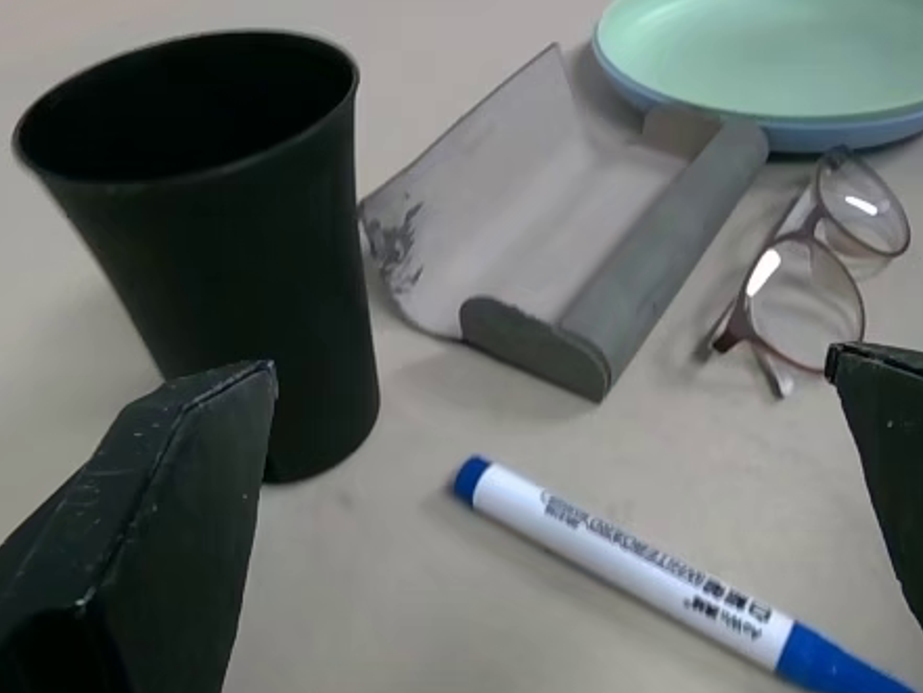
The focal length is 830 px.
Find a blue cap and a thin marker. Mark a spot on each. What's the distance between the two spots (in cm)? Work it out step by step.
Blue cap: pixel (811, 662), depth ≈ 18.6 cm
Thin marker: pixel (685, 593), depth ≈ 19.9 cm
Difference in the image plane ≈ 2.8 cm
Depth difference = 19.9 − 18.6 = 1.3 cm
Total distance = √(difference in the image plane² + depth difference²) = √(2.8² + 1.3²) = 3.1 cm
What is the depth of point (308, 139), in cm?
18.1
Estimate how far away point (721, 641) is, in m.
0.20
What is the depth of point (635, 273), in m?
0.27
